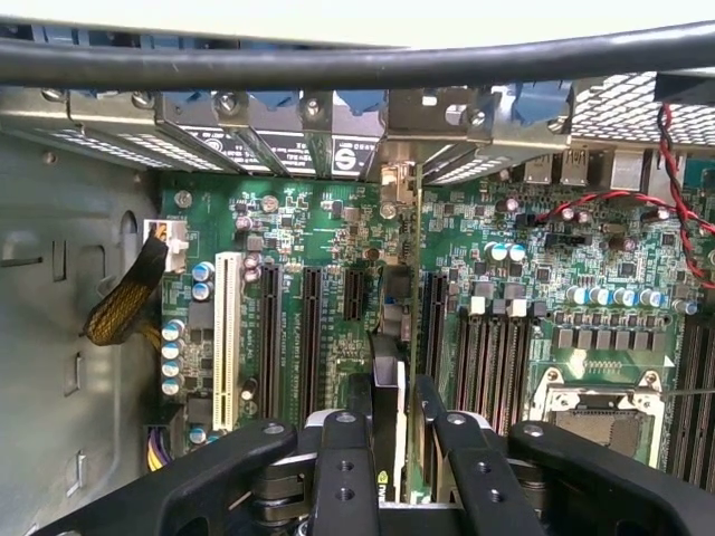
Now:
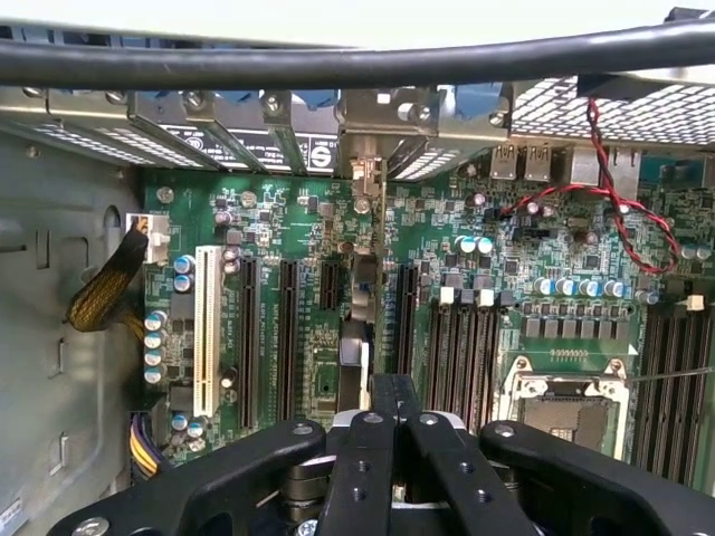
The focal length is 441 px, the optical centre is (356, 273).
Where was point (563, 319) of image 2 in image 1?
[597, 330]
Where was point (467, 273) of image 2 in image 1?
[497, 281]
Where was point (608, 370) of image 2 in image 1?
[642, 382]
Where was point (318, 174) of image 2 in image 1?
[343, 178]
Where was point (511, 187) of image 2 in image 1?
[544, 191]
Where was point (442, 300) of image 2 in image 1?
[473, 311]
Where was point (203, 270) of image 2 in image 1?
[223, 278]
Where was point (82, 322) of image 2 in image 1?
[100, 336]
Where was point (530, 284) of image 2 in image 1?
[562, 292]
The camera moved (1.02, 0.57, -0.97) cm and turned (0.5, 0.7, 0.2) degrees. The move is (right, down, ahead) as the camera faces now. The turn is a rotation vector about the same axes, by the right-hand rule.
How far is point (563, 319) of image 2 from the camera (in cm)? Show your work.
Same point in image 1: (597, 330)
Lens distortion: small
Without the rotation = (597, 330) rotated by (-0.5, -0.7, -0.2) degrees = (591, 333)
Shift in x = 591 - 563 = 28 px
Pixels from centre = 591 - 356 = 235 px
Depth = (focal length * move right - pixels from centre * move ahead) / shift = (441 * 1.02 - 235 * (-0.97)) / 28 = (449.82 - (-227.95)) / 28 = 677.77 / 28 = 24.2 cm
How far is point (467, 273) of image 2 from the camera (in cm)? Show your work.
Same point in image 1: (497, 281)
Lens distortion: small
Without the rotation = (497, 281) rotated by (-0.5, -0.7, -0.2) degrees = (491, 284)
Shift in x = 491 - 467 = 24 px
Pixels from centre = 491 - 356 = 135 px
Depth = (focal length * move right - pixels from centre * move ahead) / shift = (441 * 1.02 - 135 * (-0.97)) / 24 = (449.82 - (-130.95)) / 24 = 580.77 / 24 = 24.2 cm
